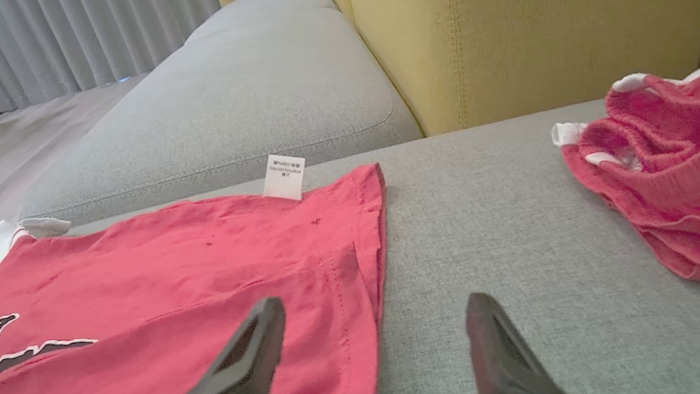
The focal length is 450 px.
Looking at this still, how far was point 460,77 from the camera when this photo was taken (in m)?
0.521

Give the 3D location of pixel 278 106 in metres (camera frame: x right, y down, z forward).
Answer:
(-0.097, -0.119, 0.645)

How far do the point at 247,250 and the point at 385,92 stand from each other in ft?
1.499

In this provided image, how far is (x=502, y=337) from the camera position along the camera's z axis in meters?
0.088

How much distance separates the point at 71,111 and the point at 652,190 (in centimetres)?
347.4

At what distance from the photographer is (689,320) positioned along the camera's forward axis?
16.8 centimetres

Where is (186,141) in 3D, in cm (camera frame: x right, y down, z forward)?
(-21.3, -7.0, 61.8)

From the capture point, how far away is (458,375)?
0.550 feet

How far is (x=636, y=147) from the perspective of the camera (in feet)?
0.742

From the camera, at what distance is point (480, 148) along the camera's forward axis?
351 mm

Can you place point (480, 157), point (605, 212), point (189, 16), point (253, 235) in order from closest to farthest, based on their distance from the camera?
point (605, 212), point (253, 235), point (480, 157), point (189, 16)

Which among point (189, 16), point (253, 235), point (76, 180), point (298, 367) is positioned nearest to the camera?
point (298, 367)

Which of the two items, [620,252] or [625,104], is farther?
[625,104]

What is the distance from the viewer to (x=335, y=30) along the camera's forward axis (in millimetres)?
1121

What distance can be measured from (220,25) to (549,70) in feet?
4.605

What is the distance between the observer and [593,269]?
202 millimetres

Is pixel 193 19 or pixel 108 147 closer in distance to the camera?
pixel 108 147

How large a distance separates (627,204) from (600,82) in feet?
1.141

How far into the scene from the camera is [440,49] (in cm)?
52.6

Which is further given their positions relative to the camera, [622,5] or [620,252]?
[622,5]

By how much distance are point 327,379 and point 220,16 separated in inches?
78.66

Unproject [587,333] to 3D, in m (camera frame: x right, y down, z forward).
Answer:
(0.097, 0.054, 0.172)

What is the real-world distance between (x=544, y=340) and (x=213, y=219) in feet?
0.734
